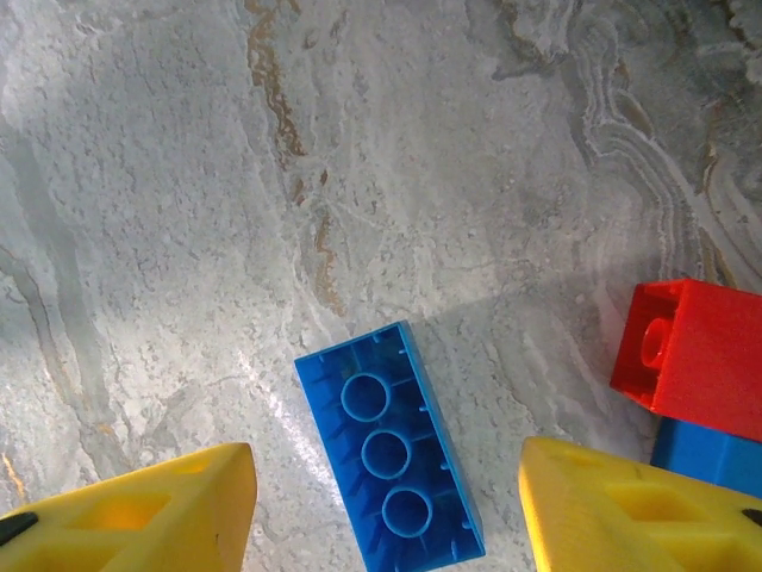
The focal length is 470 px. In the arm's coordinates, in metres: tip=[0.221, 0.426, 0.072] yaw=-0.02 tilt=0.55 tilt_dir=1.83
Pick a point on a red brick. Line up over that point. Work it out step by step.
Red brick: at (691, 359)
Where the gripper would land: (407, 429)
Error right in the image ≈ 0.067 m
Error up in the image ≈ 0.018 m
Image right, in the arm's axes = (cos(yaw), sin(yaw)) = (cos(-0.02), sin(-0.02)) = (1.000, -0.020)
Image up, in the arm's axes = (-sin(yaw), cos(yaw)) = (0.020, 1.000)
Move = error right × image right + error up × image up = 0.067 × (1.000, -0.020) + 0.018 × (0.020, 1.000) = (0.067, 0.017) m
Target = tip + move = (0.221, 0.426) + (0.067, 0.017) = (0.288, 0.443) m
Length of the move = √(0.067² + 0.017²) = 0.069 m
Lined up before the move (within 0.02 m)? 0.069 ≥ 0.02, so no
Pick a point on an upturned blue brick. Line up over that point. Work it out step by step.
Upturned blue brick: at (387, 447)
Where the gripper would land: (407, 429)
Error right in the image ≈ -0.006 m
Error up in the image ≈ -0.006 m
Image right, in the arm's axes = (cos(yaw), sin(yaw)) = (cos(-0.02), sin(-0.02)) = (1.000, -0.020)
Image up, in the arm's axes = (-sin(yaw), cos(yaw)) = (0.020, 1.000)
Move = error right × image right + error up × image up = -0.006 × (1.000, -0.020) + (-0.006) × (0.020, 1.000) = (-0.006, -0.006) m
Target = tip + move = (0.221, 0.426) + (-0.006, -0.006) = (0.215, 0.420) m
Length of the move = √((-0.006)² + (-0.006)²) = 0.008 m
Lined up before the move (within 0.02 m)? 0.008 < 0.02, so yes
